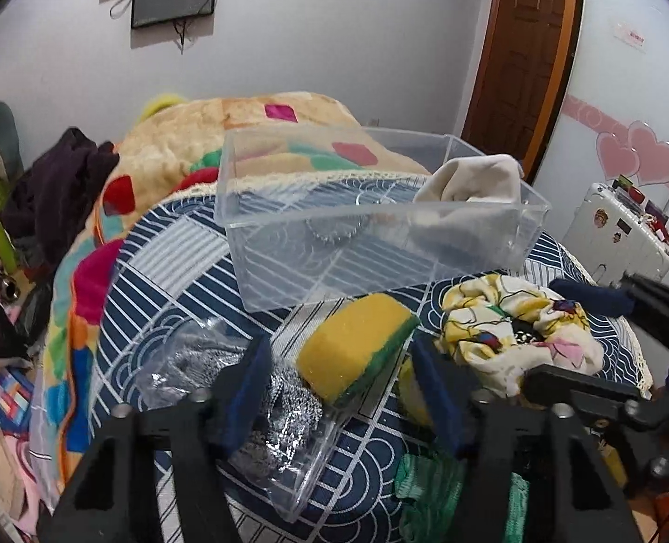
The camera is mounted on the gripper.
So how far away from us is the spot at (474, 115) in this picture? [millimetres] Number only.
1813

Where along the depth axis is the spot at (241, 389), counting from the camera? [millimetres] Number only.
80

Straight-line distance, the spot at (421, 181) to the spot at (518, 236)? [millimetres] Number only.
173

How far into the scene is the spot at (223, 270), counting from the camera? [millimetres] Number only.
197

